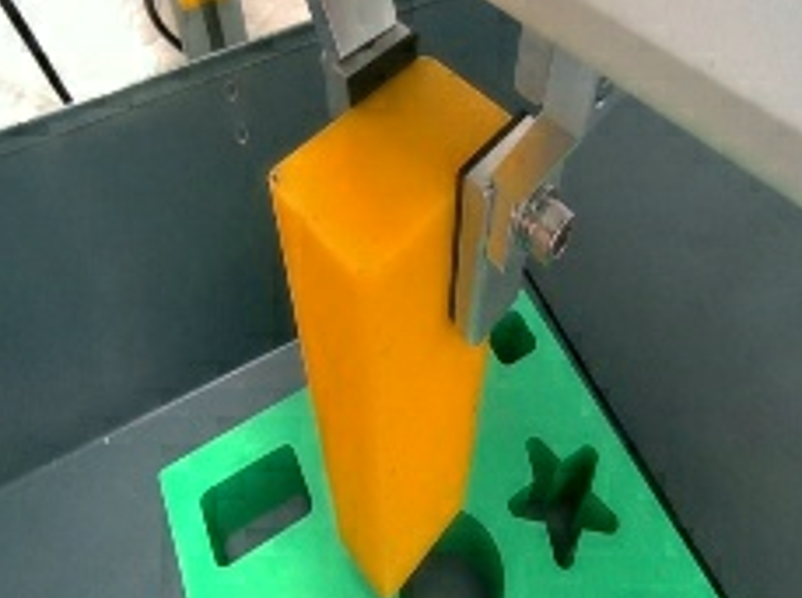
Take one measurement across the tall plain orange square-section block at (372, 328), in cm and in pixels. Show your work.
Actual span ~ 15.4 cm
Edge pixels: (353, 555), (394, 77)
Span in pixels = sqrt((394 - 353)**2 + (555 - 77)**2) = 480 px
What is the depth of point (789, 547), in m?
0.289
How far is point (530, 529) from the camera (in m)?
0.280
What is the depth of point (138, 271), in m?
0.323
